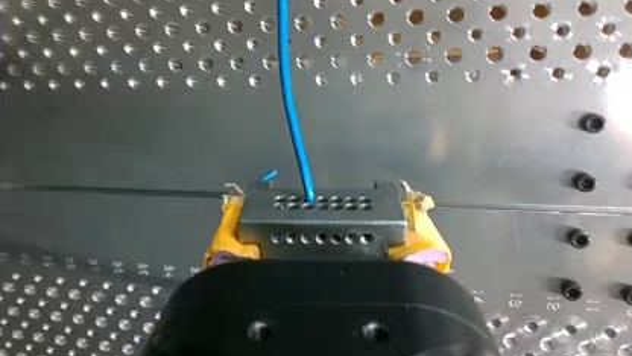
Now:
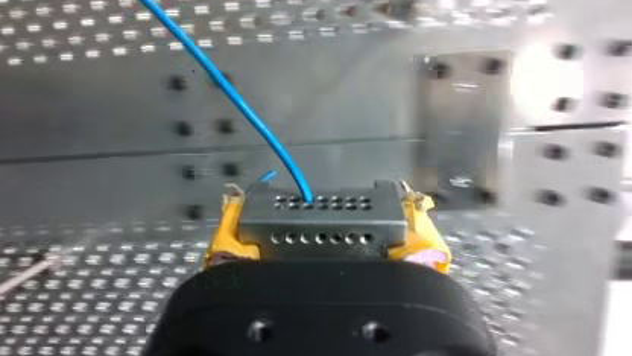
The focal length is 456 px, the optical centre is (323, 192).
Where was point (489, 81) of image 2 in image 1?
out of view
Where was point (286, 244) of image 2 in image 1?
moved
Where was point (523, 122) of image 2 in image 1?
out of view
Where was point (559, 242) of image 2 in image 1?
out of view
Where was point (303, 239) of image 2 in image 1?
moved
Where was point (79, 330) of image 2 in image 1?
out of view
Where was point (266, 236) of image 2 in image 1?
moved
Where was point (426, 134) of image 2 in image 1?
out of view
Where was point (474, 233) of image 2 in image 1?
out of view
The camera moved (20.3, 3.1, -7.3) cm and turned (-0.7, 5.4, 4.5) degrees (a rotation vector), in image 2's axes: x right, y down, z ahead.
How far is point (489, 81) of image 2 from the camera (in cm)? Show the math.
In image 1: out of view, so can't triangulate
Depth by eye ≈ 29.0 cm
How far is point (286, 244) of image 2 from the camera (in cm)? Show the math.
In image 1: it moved, so can't triangulate
Depth by eye ≈ 12.6 cm
